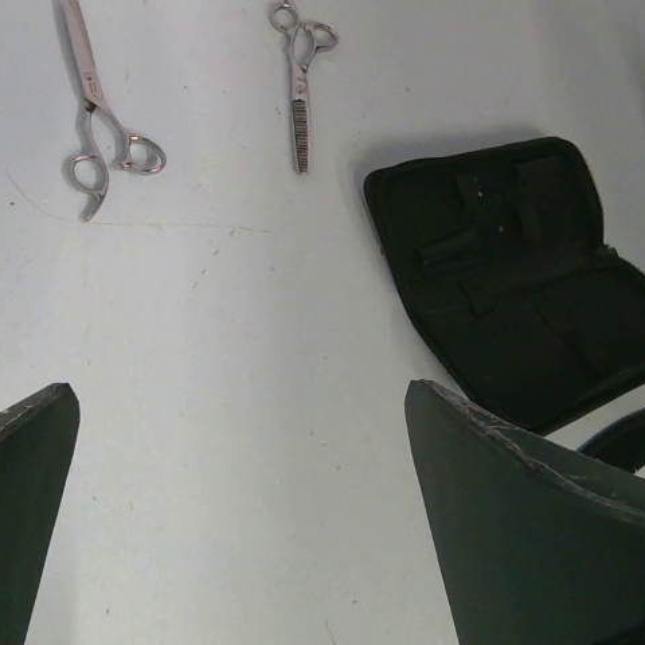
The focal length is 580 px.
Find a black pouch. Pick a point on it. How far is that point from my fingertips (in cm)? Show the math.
Where the fingertips would meet: at (239, 397), depth ≈ 14.9 cm
Black pouch: at (548, 325), depth ≈ 41.4 cm
Forward = object depth − fingertip depth = 41.4 − 14.9 = 26.5 cm
Right of the fingertips ≈ 21.9 cm
Down from the fingertips ≈ -1.7 cm
Straight-line distance = √(forward² + right² + down²) = √(26.5² + 21.9² + (-1.7)²) = 34.4 cm
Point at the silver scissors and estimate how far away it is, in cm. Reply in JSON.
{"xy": [129, 140], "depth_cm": 36.6}
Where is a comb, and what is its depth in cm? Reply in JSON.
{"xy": [632, 442], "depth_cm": 43.2}
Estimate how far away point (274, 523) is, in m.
0.327
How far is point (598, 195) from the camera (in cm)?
50.8
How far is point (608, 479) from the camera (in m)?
0.083
